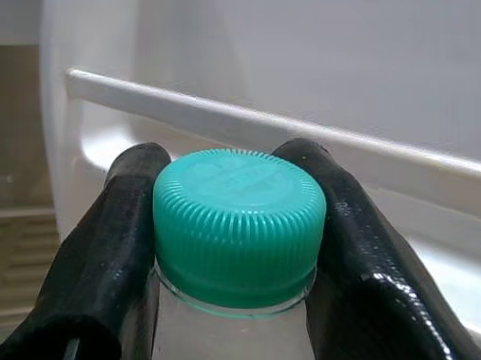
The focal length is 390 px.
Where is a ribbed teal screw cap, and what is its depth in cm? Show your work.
Pixel: (239, 215)
Opposite edges: (154, 221), (321, 237)
Size in pixels = √((321 − 154)² + (237 − 221)²) = 168 px
Real size ≈ 2.8 cm
Depth = focal length × real size ÷ size in pixels = 390 × 2.8 ÷ 168 = 6.5 cm
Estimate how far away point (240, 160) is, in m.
0.08
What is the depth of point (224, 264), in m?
0.06
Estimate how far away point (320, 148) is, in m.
0.09
